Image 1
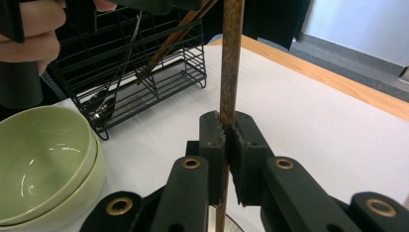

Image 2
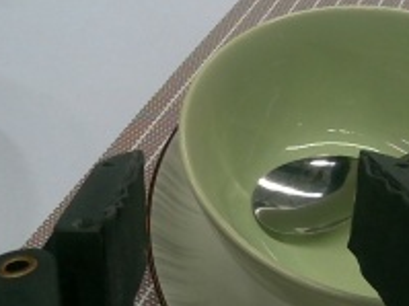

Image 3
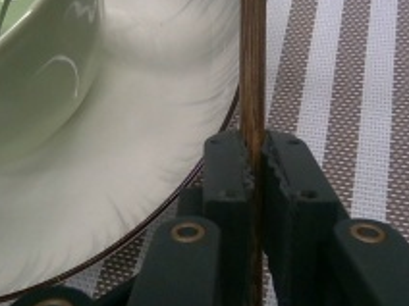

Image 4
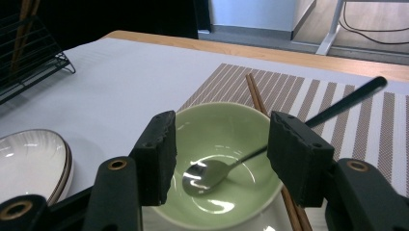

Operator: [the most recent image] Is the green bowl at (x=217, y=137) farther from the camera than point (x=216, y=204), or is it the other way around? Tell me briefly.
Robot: The green bowl at (x=217, y=137).
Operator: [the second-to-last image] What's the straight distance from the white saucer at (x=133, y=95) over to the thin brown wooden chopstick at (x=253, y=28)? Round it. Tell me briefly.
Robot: 9 cm or so.
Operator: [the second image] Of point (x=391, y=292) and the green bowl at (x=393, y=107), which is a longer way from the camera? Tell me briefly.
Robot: The green bowl at (x=393, y=107), I'd say.
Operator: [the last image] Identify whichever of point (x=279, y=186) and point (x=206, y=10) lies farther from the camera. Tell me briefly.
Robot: Point (x=206, y=10).
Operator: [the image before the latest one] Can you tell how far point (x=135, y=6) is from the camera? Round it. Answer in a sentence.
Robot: It's roughly 19 cm from the lens.
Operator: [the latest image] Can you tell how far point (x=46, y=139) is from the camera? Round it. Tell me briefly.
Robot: Roughly 28 cm.
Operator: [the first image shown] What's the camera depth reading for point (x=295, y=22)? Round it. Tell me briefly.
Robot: 128 cm.
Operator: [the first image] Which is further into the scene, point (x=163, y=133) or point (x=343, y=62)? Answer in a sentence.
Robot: That would be point (x=343, y=62).
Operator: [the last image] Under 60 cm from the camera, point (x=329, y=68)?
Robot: yep
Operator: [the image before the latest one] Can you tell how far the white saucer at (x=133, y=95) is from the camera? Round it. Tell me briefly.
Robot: About 17 cm from the camera.
